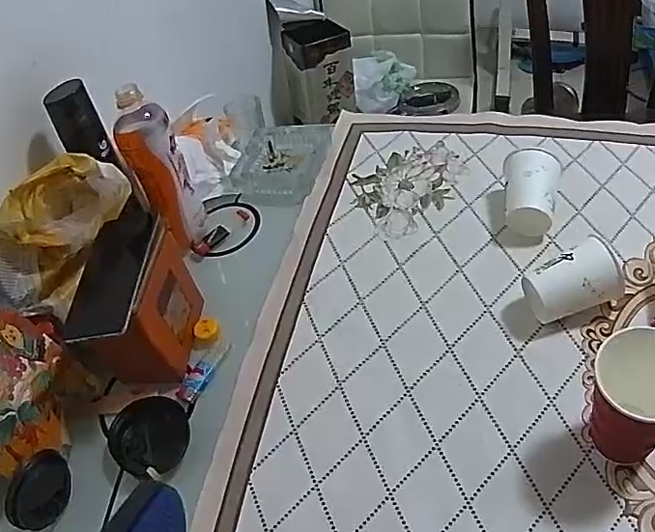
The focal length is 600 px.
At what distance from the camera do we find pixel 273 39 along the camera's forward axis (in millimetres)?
1258

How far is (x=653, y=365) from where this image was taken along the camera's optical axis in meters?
0.40

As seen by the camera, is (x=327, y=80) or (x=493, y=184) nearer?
(x=493, y=184)

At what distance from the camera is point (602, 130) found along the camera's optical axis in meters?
0.77

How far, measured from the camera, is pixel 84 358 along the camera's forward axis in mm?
606

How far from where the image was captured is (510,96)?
2139 millimetres

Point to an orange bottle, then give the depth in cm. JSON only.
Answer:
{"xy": [150, 159], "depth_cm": 65.4}

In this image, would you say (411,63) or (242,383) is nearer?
(242,383)

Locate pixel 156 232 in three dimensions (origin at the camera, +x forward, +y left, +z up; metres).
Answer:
(0.593, 0.177, 0.036)

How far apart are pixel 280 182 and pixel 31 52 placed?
370mm

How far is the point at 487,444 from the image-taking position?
1.628 ft

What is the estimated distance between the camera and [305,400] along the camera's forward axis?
568 millimetres

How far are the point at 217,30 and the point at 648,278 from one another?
2.770 ft

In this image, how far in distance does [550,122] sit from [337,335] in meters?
0.46

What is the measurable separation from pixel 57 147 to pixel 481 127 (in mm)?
575

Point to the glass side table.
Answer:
[266, 237]

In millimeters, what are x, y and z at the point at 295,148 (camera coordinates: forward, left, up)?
(818, 47, 164)

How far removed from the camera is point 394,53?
4.948 ft
